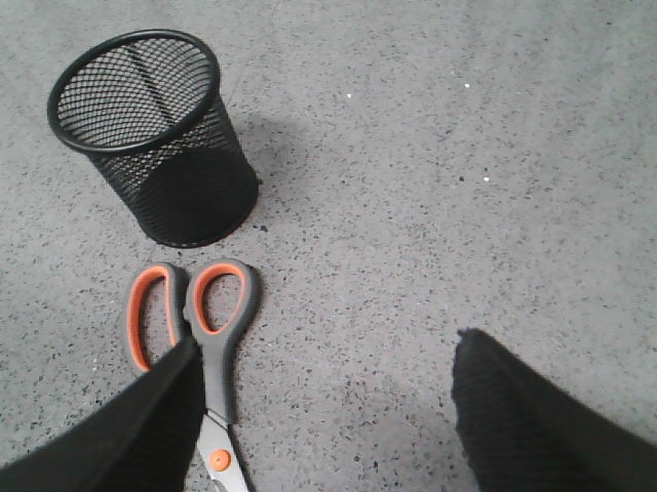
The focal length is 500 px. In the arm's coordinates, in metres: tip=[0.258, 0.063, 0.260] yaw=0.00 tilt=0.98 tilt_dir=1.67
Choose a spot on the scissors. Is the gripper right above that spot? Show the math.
Scissors: at (183, 296)
Where the gripper would land: (385, 480)
Gap right in the picture ≈ -0.107 m
Gap up in the picture ≈ 0.100 m
Picture right, in the arm's axes = (cos(yaw), sin(yaw)) = (cos(0.00), sin(0.00)) = (1.000, 0.000)
Picture up, in the arm's axes = (-sin(yaw), cos(yaw)) = (0.000, 1.000)
Move = gap right × picture right + gap up × picture up = -0.107 × (1.000, 0.000) + 0.100 × (0.000, 1.000) = (-0.107, 0.100) m
New position = tip + move = (0.258, 0.063) + (-0.107, 0.100) = (0.151, 0.163) m
Distance to move = √((-0.107)² + 0.100²) = 0.146 m
Lined up (within 0.02 m)? 0.146 ≥ 0.02, so no
